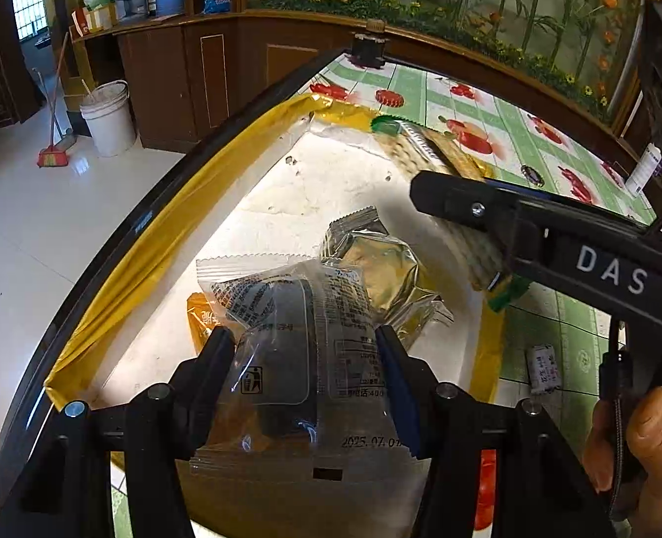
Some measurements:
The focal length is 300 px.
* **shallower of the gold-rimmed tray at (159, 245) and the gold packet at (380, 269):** gold-rimmed tray
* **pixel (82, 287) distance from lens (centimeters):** 15.6
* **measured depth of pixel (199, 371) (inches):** 3.2
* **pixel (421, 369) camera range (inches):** 3.6
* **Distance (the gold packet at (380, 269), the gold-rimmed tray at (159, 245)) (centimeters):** 12.3
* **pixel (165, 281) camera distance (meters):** 0.158
